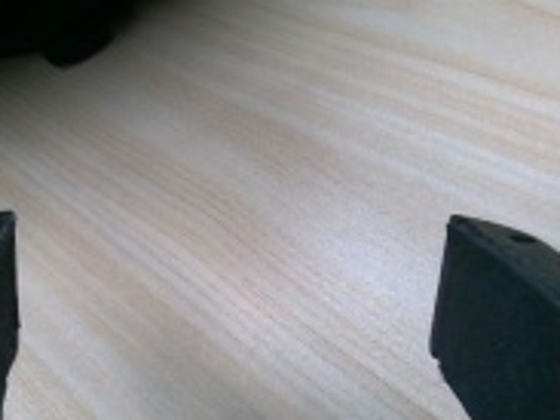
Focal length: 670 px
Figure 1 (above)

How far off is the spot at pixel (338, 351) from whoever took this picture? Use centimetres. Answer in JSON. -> {"answer_cm": 14.0}
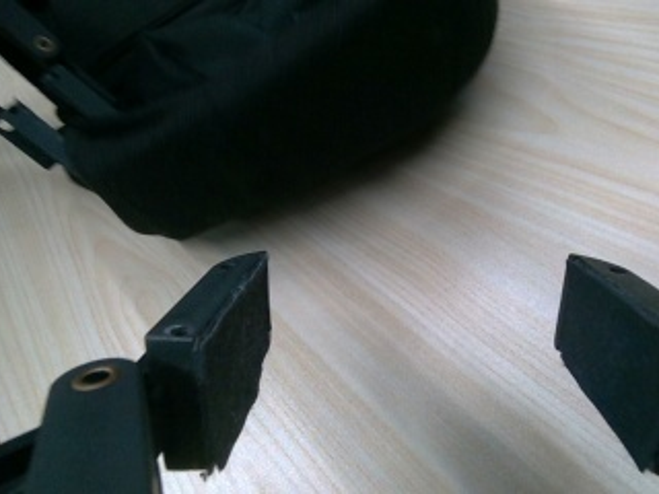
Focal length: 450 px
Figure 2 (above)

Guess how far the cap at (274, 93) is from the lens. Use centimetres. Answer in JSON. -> {"answer_cm": 15.0}
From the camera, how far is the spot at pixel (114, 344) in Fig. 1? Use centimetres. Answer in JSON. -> {"answer_cm": 14.5}
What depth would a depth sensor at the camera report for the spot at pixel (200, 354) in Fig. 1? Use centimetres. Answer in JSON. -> {"answer_cm": 14.2}
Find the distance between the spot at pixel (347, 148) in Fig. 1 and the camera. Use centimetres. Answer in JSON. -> {"answer_cm": 16.6}
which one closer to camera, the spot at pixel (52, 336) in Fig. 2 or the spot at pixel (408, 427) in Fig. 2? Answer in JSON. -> {"answer": "spot at pixel (408, 427) in Fig. 2"}
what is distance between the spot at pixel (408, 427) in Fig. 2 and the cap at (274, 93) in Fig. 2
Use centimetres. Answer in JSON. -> {"answer_cm": 11.5}
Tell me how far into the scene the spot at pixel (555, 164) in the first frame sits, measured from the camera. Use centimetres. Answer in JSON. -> {"answer_cm": 15.7}
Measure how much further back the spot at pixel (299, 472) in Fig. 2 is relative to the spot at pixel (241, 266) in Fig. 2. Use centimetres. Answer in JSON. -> {"answer_cm": 4.6}
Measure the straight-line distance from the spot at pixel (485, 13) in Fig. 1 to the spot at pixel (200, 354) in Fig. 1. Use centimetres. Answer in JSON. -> {"answer_cm": 11.4}
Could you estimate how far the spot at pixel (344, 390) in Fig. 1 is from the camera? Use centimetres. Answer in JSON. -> {"answer_cm": 13.6}
